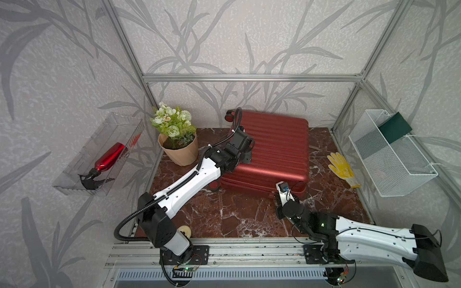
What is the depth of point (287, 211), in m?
0.58
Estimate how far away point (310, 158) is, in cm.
107.6
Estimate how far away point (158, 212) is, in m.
0.41
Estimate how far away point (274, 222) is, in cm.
84.0
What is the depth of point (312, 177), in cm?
100.0
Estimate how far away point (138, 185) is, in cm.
96.4
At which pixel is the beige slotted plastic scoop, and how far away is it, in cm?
(313, 140), 117.8 cm
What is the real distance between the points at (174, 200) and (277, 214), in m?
0.41
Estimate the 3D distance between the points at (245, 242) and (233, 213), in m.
0.13
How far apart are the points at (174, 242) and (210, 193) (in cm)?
38.1
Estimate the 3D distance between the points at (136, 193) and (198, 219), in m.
0.38
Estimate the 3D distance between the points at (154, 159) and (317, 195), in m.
0.99
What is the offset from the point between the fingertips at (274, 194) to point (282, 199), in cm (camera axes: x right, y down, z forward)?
1.1, -1.0, -10.6
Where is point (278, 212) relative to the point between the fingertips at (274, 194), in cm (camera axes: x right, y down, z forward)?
-0.5, 3.9, -10.2
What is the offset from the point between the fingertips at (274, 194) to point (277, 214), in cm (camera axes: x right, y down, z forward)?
-0.9, 4.8, -10.0
